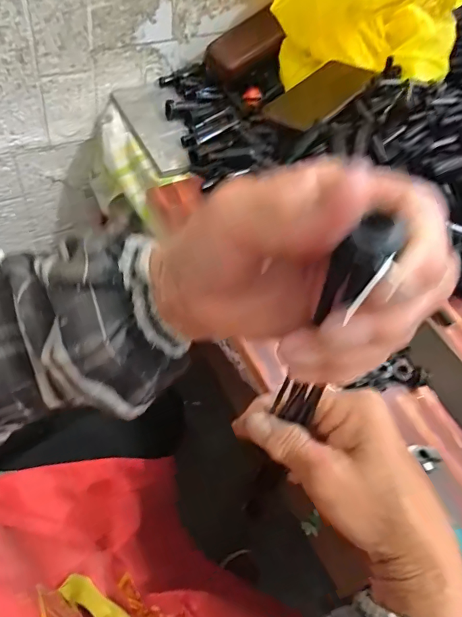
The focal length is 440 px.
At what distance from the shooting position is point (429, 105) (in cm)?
60.2

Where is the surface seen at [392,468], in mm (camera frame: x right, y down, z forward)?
(80, 82, 230)

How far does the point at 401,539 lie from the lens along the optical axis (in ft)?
0.729

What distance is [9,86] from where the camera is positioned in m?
0.583

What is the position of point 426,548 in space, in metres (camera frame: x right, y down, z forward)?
(0.092, 0.116, 0.218)

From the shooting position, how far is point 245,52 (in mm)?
661

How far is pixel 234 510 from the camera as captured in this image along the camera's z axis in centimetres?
75.8

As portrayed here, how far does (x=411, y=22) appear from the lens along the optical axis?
0.681 metres

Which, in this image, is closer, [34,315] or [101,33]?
[34,315]

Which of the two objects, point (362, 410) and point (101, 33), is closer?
point (362, 410)

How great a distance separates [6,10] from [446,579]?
0.680 meters

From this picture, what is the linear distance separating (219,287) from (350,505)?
0.433 ft

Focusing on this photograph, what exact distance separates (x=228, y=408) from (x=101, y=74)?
57.6cm

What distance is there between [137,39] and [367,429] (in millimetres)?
622

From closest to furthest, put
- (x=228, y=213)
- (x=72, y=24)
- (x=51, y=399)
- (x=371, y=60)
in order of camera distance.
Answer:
1. (x=228, y=213)
2. (x=51, y=399)
3. (x=72, y=24)
4. (x=371, y=60)

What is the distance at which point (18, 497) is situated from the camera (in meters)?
0.427

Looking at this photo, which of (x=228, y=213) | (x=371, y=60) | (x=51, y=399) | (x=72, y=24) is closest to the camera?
(x=228, y=213)

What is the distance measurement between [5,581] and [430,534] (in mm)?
212

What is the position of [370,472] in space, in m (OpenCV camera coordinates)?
(0.070, 0.085, 0.231)

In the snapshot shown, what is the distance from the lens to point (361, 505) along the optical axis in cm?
22.8

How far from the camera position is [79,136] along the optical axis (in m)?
0.694

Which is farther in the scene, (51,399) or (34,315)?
(51,399)

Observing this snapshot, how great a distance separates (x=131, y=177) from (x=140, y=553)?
1.698 ft
